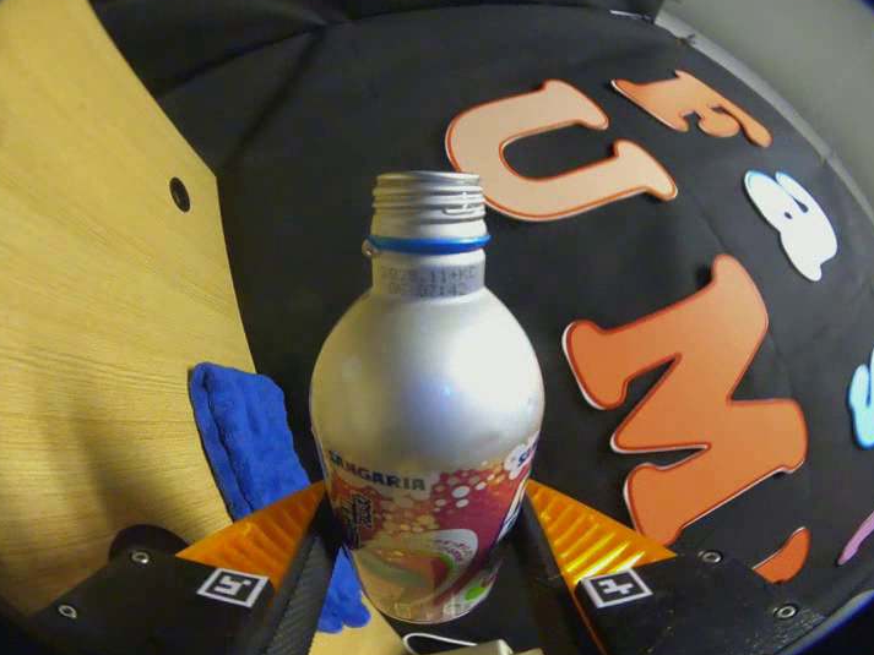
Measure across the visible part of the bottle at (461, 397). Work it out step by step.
Actual size: about 5.8 cm
Endpoints: (310, 397), (543, 397)
Size in the image = 543 - 310 = 233 px
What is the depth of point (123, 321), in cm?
26.0
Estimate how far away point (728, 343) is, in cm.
36.8
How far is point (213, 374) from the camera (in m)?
0.335
